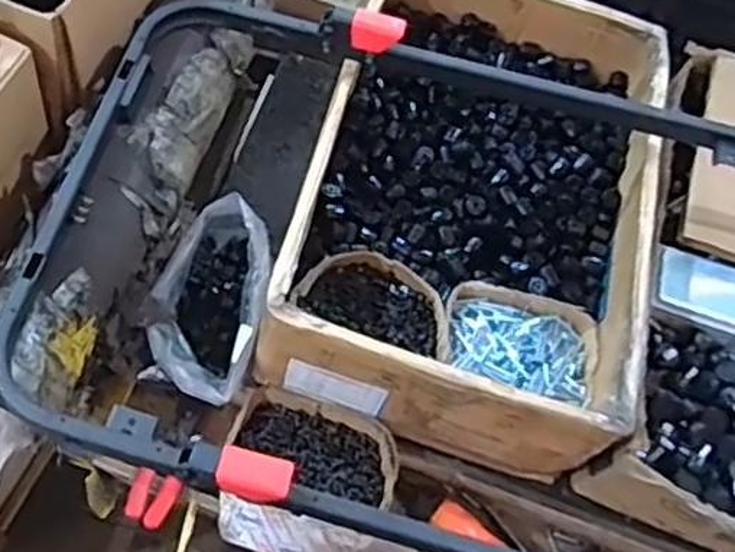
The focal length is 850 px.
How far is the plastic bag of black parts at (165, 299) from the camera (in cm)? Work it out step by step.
Edges: (243, 197), (178, 390)
Physical span ≈ 22.0 cm
Span in pixels = √((243 − 178)² + (390 − 197)²) = 204 px
Depth = focal length × physical span ÷ span in pixels = 850 × 22.0 ÷ 204 = 91.7 cm
